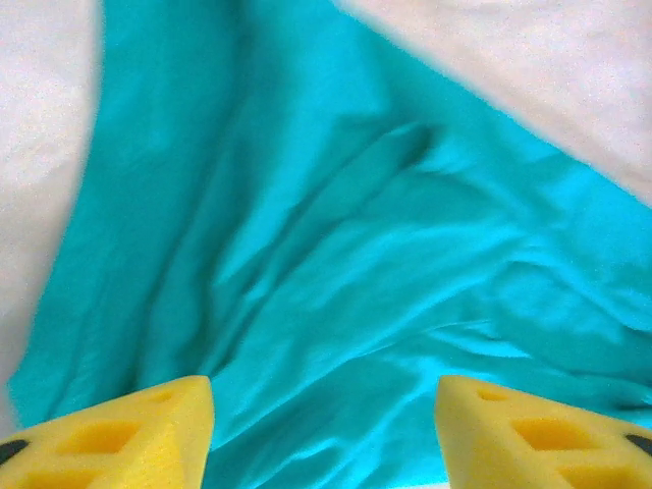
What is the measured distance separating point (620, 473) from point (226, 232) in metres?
0.127

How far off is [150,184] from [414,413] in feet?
0.519

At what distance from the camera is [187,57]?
0.146 m

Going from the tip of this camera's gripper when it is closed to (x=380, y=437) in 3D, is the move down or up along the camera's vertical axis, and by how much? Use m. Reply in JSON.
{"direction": "down", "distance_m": 0.053}

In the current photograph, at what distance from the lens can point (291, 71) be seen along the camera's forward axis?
6.08 inches

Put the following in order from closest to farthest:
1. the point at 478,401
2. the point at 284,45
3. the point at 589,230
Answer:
the point at 478,401 → the point at 284,45 → the point at 589,230

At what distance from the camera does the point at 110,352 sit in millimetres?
134

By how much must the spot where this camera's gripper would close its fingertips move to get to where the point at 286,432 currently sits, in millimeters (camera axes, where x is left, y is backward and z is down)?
(14, -65, 39)

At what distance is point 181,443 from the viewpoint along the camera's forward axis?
0.247ft

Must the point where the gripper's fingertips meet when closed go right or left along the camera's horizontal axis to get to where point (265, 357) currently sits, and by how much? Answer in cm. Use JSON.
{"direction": "left", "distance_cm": 2.1}

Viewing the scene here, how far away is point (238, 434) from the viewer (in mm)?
148

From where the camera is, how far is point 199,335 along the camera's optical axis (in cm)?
14.6

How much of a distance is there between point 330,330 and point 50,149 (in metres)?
0.118

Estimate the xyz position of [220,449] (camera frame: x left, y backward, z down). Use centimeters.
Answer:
(3.7, -14.8, 7.6)

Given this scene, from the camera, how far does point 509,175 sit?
0.723ft

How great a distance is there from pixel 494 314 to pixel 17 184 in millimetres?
232

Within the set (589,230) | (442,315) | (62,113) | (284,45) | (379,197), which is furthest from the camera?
(589,230)

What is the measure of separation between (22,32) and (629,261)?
16.02 inches

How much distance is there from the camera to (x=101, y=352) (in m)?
0.133

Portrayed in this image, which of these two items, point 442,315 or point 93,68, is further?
point 442,315

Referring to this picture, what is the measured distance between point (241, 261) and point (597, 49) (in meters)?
0.323

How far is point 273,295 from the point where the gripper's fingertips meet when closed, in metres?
0.066

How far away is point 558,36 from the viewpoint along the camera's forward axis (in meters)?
0.274

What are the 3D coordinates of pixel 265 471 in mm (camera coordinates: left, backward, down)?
(21, -149, 85)

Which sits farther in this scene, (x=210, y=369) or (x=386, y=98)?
(x=386, y=98)

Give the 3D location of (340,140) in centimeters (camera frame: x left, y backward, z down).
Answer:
(-0.9, -17.2, -4.6)

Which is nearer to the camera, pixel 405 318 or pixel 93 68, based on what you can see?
pixel 93 68
